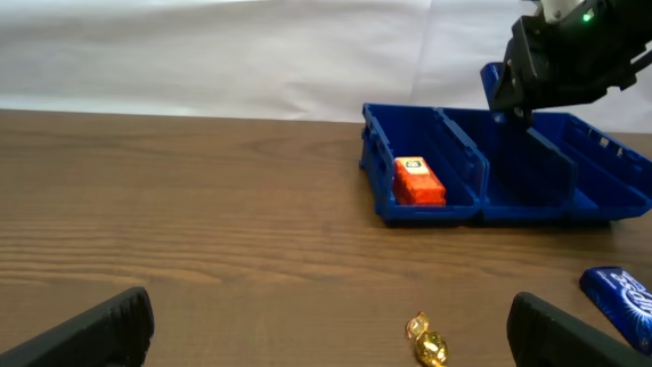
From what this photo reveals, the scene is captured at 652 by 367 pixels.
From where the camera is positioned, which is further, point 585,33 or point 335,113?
point 335,113

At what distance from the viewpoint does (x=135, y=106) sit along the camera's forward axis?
1.927 feet

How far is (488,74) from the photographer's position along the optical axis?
1.374 ft

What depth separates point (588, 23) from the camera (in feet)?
0.923

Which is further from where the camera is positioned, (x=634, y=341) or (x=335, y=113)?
(x=335, y=113)

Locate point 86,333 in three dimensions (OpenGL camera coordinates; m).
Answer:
(-0.050, -0.031, -0.076)

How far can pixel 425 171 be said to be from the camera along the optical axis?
16.01 inches

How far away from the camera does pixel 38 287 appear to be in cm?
29.6

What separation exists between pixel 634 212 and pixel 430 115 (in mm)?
247

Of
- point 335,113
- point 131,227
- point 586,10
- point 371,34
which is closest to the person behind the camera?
point 586,10

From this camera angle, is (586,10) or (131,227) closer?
(586,10)

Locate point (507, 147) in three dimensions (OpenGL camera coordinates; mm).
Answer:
(238, 47, -483)

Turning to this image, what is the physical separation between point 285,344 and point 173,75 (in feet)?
1.502

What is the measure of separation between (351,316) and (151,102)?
479 millimetres

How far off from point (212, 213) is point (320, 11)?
33.1 cm

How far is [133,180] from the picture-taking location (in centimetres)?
43.4

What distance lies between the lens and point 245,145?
0.534 m

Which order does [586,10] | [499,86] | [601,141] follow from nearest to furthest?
[586,10]
[499,86]
[601,141]

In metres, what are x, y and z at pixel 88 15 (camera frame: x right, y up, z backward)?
(-0.338, 0.239, -0.514)

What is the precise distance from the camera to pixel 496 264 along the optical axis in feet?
1.186

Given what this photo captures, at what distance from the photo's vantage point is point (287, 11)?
1.729ft

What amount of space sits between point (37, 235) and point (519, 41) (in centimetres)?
48.0

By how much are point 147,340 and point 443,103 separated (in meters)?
0.602
